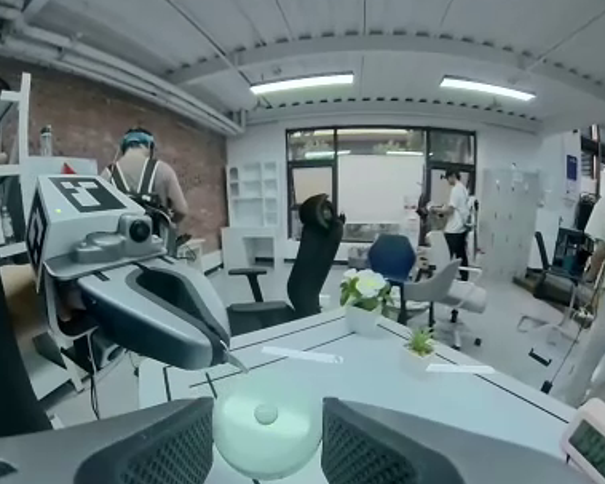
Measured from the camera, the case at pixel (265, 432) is 0.09 m away.
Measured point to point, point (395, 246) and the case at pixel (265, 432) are 2.36 m apart.
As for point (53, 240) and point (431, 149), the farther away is point (431, 149).
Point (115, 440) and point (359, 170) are 4.63 m apart.
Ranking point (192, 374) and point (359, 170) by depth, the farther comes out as point (359, 170).
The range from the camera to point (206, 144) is 3.81 m.
